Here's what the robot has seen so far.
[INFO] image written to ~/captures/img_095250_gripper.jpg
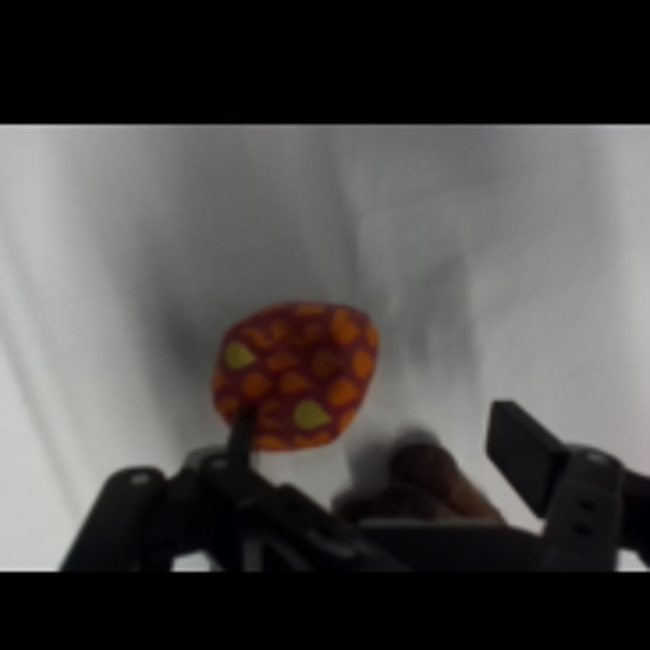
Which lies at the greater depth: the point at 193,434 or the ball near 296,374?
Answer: the point at 193,434
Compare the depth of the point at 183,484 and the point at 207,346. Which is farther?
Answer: the point at 207,346
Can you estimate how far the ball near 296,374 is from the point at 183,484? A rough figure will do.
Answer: 6 centimeters
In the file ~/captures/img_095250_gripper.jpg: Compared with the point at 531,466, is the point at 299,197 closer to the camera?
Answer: no
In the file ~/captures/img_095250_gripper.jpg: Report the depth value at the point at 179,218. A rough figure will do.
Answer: 19 centimeters
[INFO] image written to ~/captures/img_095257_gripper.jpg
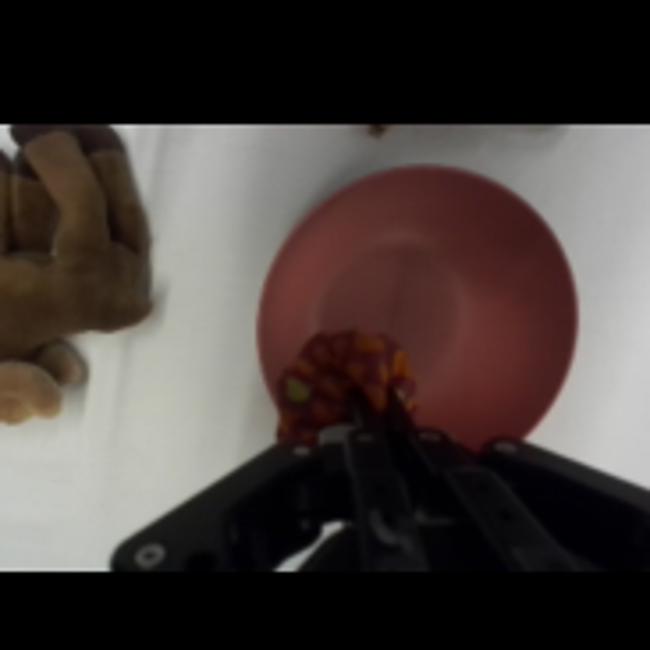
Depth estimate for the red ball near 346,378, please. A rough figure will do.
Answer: 15 centimeters
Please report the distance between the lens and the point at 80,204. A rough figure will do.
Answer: 23 centimeters
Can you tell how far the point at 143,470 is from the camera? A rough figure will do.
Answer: 30 centimeters
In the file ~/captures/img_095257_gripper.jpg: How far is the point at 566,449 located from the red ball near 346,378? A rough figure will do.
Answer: 25 centimeters
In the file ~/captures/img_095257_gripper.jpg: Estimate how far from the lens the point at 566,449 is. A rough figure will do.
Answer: 32 centimeters
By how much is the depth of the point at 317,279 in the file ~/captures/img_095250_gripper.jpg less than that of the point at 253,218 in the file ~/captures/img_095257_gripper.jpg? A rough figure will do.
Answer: 9 centimeters
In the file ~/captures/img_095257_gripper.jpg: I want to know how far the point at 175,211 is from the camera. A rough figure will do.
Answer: 28 centimeters
